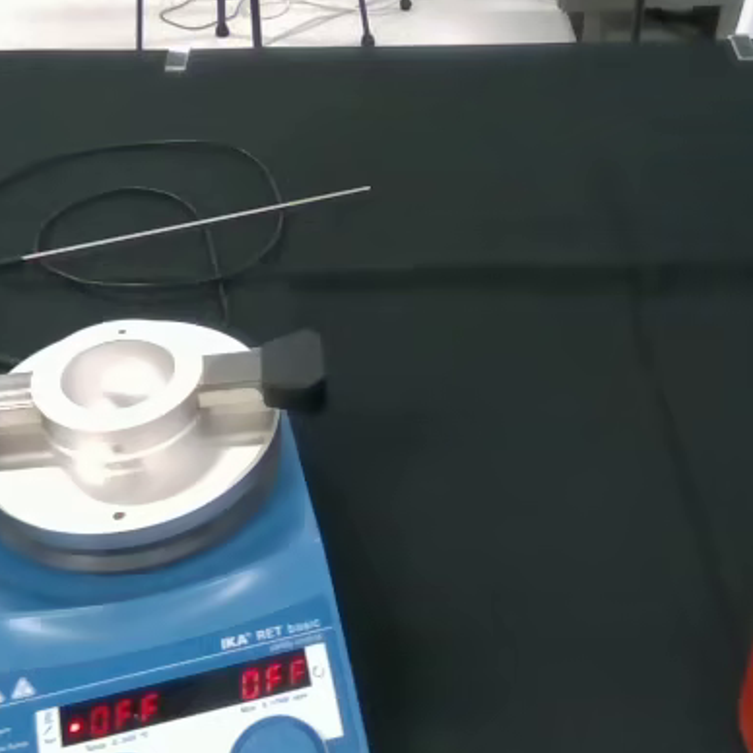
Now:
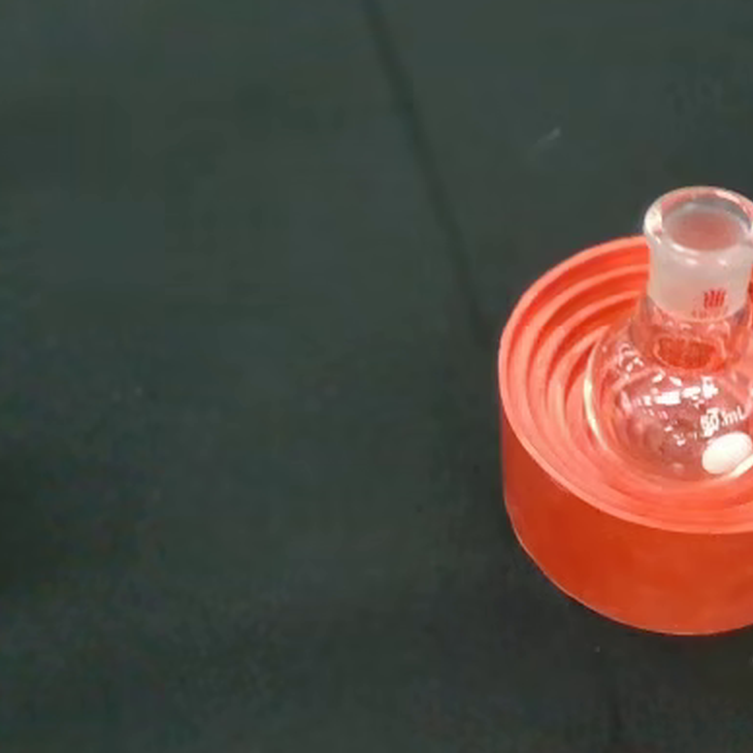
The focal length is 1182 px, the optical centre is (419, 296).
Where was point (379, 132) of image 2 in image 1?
[658, 464]
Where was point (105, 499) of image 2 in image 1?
[489, 670]
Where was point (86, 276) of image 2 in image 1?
[470, 525]
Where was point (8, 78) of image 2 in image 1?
[415, 381]
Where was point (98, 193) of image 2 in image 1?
[475, 470]
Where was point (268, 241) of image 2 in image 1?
[586, 524]
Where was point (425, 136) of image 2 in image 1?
[689, 472]
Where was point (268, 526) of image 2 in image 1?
[590, 707]
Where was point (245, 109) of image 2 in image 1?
[569, 431]
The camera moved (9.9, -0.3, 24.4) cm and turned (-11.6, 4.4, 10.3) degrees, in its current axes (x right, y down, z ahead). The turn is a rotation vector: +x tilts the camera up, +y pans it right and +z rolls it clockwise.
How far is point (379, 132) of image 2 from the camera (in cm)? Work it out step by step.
Match in image 1: (658, 464)
Lens distortion: small
Corrected for the turn = (658, 464) rotated by (11.6, -4.4, -10.3) degrees = (568, 188)
Shift in x = 568 - 379 = 189 px
Pixels from centre = 568 - 419 = 149 px
Depth = (focal length · move right - pixels from centre · move ahead) / shift = (1182 · 9.9 - 149 · 24.4) / 189 = (11701.8 - 3635.6) / 189 = 8066.2 / 189 = 42.7 cm
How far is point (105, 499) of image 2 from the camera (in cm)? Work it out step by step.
Match in image 1: (489, 670)
Lens distortion: small
Corrected for the turn = (489, 670) rotated by (11.6, -4.4, -10.3) degrees = (439, 410)
Shift in x = 439 - 105 = 334 px
Pixels from centre = 439 - 419 = 20 px
Depth = (focal length · move right - pixels from centre · move ahead) / shift = (1182 · 9.9 - 20 · 24.4) / 334 = (11701.8 - 488) / 334 = 11213.8 / 334 = 33.6 cm
